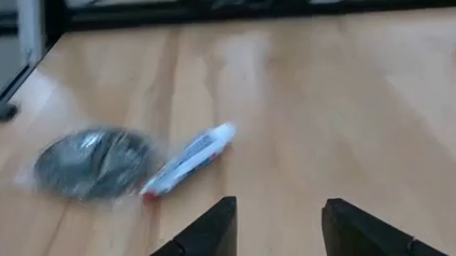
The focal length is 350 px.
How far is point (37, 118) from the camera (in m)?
0.346
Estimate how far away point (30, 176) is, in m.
0.280
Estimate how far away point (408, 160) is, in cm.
28.2
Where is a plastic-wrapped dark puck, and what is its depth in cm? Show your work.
Pixel: (94, 164)
Endpoints: (36, 164), (151, 164)
Apparent size = 151 - 36 = 115 px
Real size ≈ 9.4 cm
Distance from the camera = focal length * real size / apparent size = 350 * 9.4 / 115 = 28.6 cm
